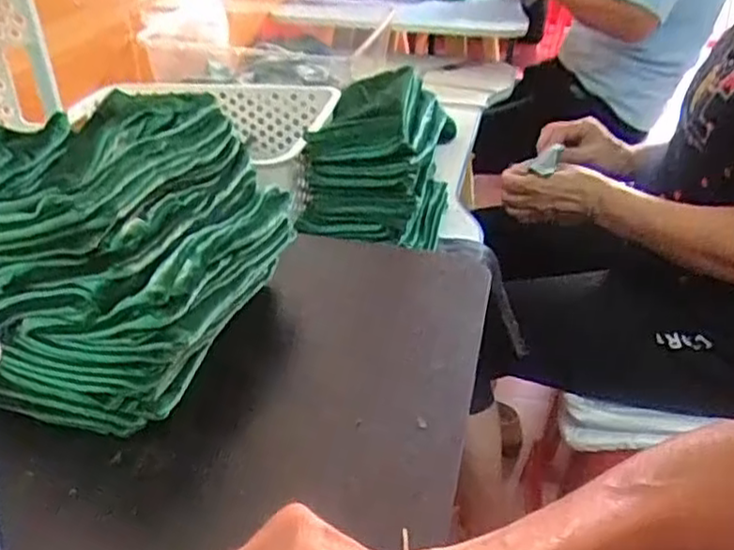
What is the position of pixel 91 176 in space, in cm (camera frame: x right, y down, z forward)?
(-15.0, -5.3, 38.2)

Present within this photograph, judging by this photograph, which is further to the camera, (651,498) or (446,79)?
(446,79)

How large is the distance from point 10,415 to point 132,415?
7.9 cm

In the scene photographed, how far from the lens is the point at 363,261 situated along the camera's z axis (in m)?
0.576

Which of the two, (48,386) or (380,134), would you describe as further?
(380,134)

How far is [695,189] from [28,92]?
26.18 inches

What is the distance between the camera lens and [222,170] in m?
0.484

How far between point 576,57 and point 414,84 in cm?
69.0

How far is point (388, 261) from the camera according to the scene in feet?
1.885

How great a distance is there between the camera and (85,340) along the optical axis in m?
0.388

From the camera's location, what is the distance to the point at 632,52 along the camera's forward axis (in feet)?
3.979

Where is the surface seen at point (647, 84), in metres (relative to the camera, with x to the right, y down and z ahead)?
(0.541, -0.367, 1.355)

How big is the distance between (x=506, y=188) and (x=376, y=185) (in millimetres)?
265

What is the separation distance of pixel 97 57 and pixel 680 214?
844 mm

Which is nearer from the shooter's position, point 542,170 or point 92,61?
point 542,170

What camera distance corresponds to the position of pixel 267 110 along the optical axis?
0.870 meters

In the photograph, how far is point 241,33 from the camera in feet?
4.246

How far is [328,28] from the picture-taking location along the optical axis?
1.441 m

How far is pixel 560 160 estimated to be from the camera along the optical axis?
0.863 m

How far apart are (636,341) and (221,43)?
0.967 metres

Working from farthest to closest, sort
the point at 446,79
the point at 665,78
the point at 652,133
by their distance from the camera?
1. the point at 652,133
2. the point at 665,78
3. the point at 446,79

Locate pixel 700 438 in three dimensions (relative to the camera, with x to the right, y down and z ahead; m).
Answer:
(0.171, 0.084, 0.360)

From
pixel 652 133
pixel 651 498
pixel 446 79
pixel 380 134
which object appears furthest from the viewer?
pixel 652 133
